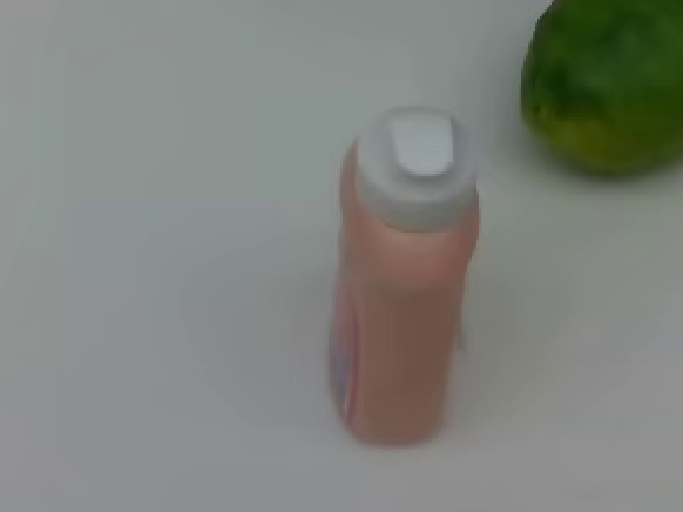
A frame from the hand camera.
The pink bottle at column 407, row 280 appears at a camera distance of 0.332 meters.
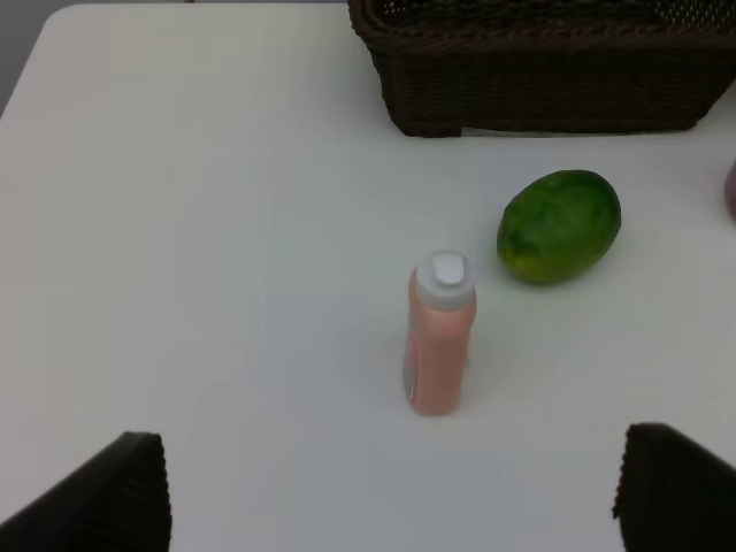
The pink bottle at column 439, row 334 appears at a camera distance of 0.330 meters.
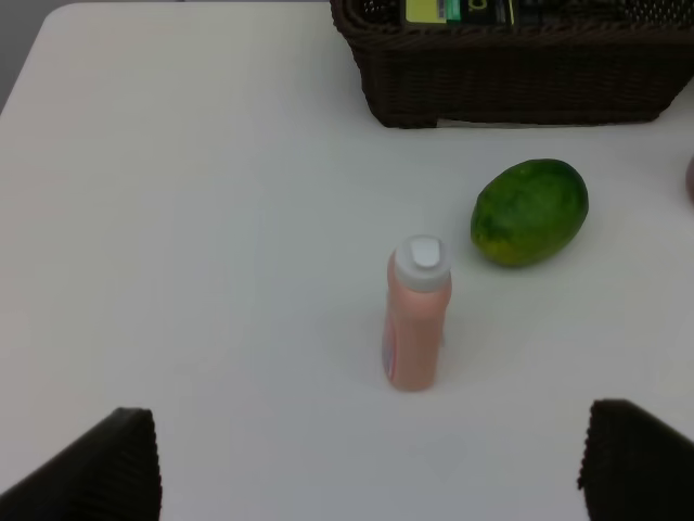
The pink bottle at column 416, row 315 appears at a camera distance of 0.330 meters.
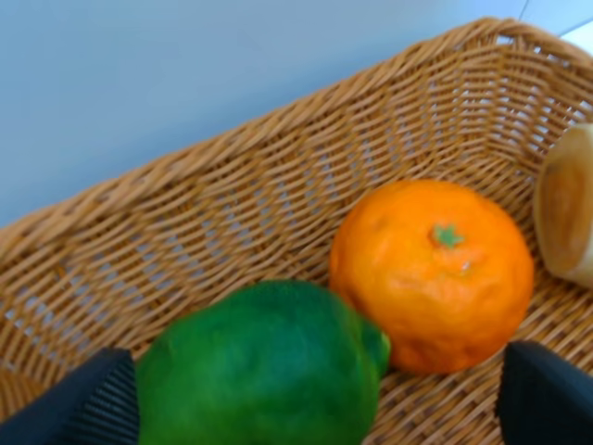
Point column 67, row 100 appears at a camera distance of 0.236 meters.
